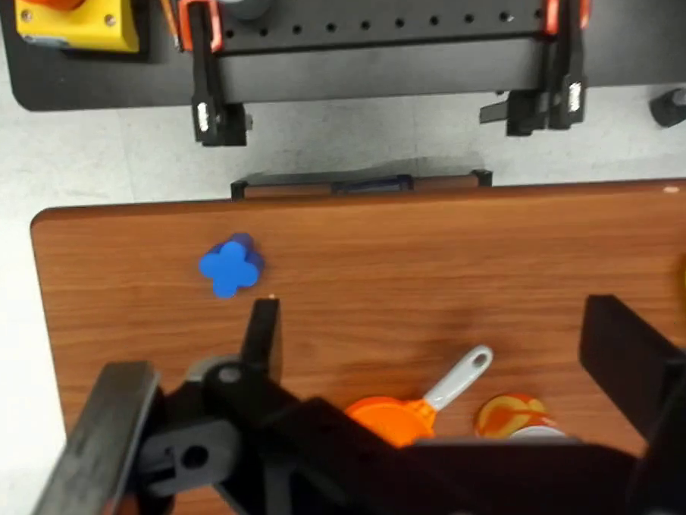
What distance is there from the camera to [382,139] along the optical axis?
1.17 meters

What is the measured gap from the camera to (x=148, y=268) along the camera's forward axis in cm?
44.3

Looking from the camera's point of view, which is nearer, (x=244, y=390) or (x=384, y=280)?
(x=244, y=390)

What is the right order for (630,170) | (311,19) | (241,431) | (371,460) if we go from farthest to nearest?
(630,170) > (311,19) > (241,431) > (371,460)

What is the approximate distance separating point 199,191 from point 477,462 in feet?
3.85

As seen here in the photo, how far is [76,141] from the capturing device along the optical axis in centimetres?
117.6

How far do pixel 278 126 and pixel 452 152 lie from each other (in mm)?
367

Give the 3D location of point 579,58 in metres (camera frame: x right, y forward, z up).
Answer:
(0.163, 0.386, 0.137)

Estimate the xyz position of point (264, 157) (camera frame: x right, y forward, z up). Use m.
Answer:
(-0.168, 1.183, 0.213)

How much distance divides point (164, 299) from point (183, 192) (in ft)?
2.63

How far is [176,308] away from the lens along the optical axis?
0.45 meters

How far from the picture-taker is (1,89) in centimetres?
114.4

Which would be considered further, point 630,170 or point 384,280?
point 630,170

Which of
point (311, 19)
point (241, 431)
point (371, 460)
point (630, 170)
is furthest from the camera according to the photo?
point (630, 170)

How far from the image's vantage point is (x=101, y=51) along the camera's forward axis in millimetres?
430

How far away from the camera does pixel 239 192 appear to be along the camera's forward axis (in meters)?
1.17

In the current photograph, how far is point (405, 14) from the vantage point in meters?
0.41

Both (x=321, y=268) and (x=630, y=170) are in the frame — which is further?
(x=630, y=170)

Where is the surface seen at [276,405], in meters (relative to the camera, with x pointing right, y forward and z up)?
(-0.013, 0.104, -0.028)

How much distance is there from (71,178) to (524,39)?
1061 millimetres

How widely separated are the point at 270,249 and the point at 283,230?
1.8 centimetres

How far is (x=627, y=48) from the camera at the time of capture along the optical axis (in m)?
0.42

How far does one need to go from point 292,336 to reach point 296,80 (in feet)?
0.67
